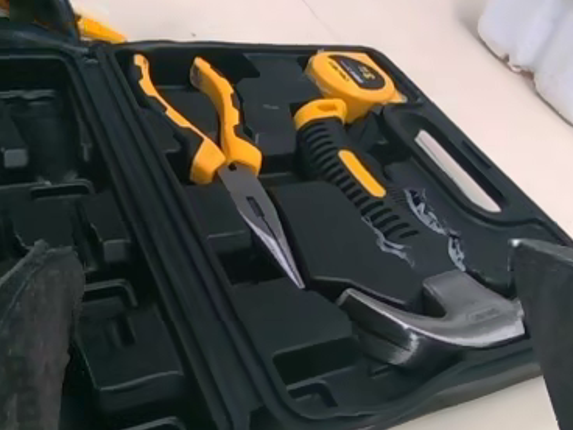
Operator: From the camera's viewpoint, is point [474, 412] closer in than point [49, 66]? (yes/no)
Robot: Yes.
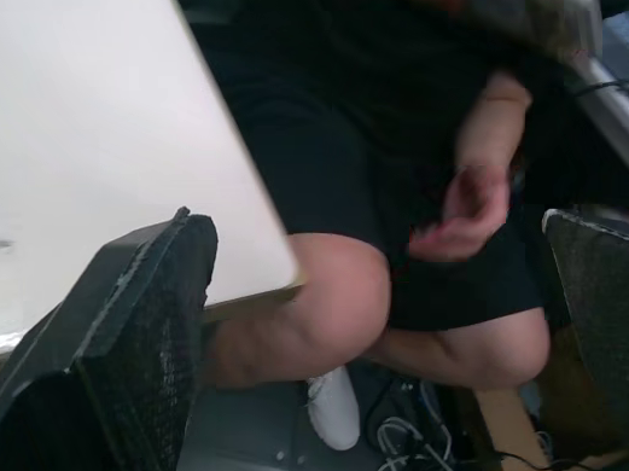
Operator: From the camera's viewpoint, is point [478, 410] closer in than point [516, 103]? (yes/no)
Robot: No.
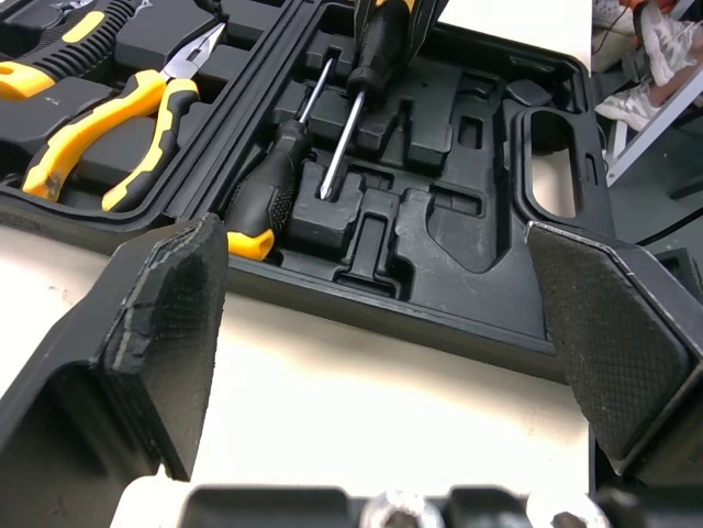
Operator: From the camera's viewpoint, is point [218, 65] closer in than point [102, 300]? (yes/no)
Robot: No.
